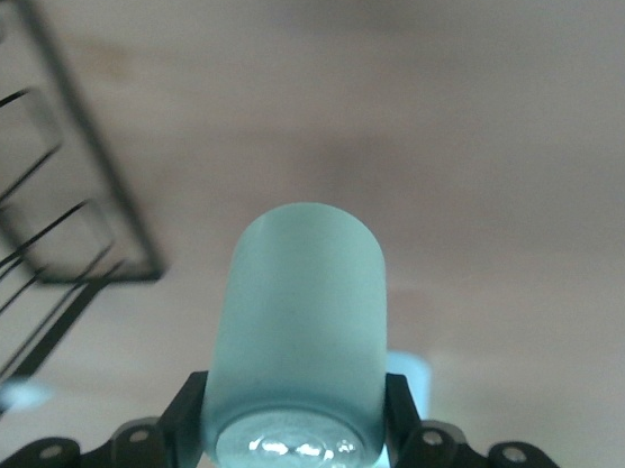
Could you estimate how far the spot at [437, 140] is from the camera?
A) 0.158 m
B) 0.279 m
B)
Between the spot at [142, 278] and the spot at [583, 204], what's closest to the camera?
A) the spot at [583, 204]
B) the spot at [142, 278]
A)
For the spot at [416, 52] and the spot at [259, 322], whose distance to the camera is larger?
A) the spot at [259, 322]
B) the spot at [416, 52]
B)
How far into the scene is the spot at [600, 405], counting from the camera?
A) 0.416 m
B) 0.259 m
A)
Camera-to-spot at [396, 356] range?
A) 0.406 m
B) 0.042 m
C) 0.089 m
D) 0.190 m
A)
